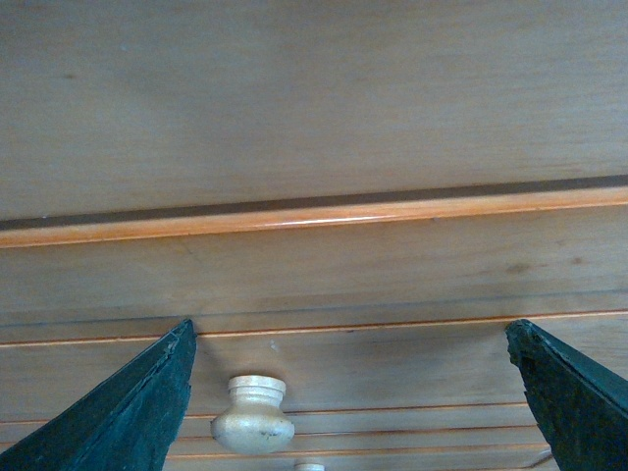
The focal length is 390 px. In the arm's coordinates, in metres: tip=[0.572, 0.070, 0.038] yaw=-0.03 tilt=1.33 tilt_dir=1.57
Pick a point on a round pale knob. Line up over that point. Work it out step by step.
Round pale knob: pixel (254, 414)
Spot straight below the gripper: (345, 327)
Gap right in the image ≈ -0.029 m
Gap up in the image ≈ -0.011 m
Image right, in the arm's axes = (cos(yaw), sin(yaw)) = (cos(-0.03), sin(-0.03)) = (1.000, -0.030)
Image up, in the arm's axes = (-sin(yaw), cos(yaw)) = (0.030, 1.000)
Move = gap right * image right + gap up * image up = -0.029 * (1.000, -0.030) + (-0.011) * (0.030, 1.000) = (-0.029, -0.010) m
New position = tip + move = (0.572, 0.070) + (-0.029, -0.010) = (0.543, 0.060) m
Distance to move = sqrt((-0.029)^2 + (-0.010)^2) = 0.031 m
Lined up already (within 0.02 m)? 0.031 >= 0.02, so no
